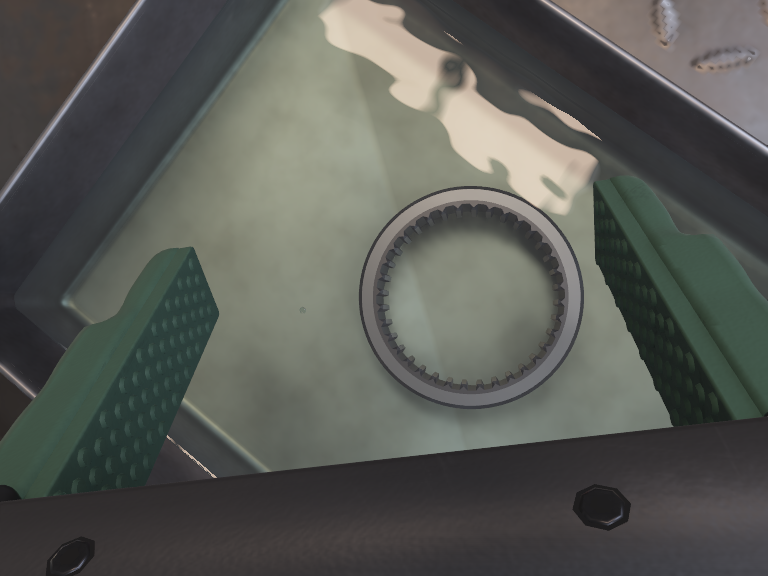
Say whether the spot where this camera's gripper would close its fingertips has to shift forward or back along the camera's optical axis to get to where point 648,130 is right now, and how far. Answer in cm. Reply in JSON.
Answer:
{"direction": "forward", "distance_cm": 6.1}

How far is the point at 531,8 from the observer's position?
193 mm

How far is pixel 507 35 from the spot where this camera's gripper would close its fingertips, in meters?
0.111

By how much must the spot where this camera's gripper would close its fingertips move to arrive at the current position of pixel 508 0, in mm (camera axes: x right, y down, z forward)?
(36, -78, 46)

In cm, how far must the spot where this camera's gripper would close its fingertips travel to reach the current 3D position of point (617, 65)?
9.3

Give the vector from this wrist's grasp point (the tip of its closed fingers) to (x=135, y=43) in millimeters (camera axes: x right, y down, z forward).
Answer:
(-83, -71, 61)

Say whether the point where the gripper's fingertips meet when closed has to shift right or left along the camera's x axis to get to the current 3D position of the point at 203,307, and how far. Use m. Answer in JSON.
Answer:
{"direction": "left", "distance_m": 0.044}

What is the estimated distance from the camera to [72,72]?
29.5 cm

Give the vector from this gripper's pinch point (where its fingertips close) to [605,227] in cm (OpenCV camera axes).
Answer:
(4.2, -0.4, -2.1)

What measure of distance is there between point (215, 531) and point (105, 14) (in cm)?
29.4

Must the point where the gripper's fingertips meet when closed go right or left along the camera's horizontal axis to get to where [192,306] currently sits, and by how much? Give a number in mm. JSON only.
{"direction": "left", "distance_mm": 45}

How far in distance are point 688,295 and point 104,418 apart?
9.4cm

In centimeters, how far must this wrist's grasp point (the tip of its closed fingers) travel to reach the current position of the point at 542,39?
10.0

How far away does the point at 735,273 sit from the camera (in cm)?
10.3

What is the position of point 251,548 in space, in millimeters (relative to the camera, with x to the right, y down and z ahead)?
(-12, 24, 61)

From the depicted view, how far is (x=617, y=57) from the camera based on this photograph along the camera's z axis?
184mm

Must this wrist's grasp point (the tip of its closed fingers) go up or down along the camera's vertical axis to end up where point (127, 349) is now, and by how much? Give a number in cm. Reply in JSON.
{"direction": "down", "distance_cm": 2.0}

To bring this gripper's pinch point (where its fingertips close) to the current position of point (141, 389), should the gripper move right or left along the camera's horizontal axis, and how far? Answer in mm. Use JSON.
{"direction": "left", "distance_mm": 47}

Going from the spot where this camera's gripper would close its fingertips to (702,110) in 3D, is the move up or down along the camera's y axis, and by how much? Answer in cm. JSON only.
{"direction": "up", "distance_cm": 4.0}

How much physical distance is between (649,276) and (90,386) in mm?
95
